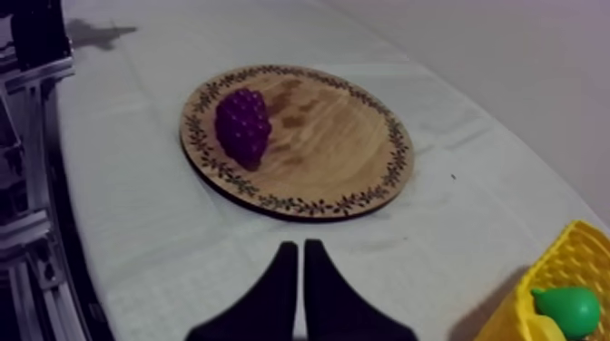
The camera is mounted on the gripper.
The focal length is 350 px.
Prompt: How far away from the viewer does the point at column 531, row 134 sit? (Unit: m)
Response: About 0.567 meters.

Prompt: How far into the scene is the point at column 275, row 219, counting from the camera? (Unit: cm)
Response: It's about 34.3 centimeters away.

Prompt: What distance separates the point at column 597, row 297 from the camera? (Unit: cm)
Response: 29.0 centimeters, roughly.

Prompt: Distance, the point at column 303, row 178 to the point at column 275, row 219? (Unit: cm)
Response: approx 6.5 centimeters

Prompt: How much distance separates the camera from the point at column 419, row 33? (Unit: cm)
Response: That's 69.7 centimeters.

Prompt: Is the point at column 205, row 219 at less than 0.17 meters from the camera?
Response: no

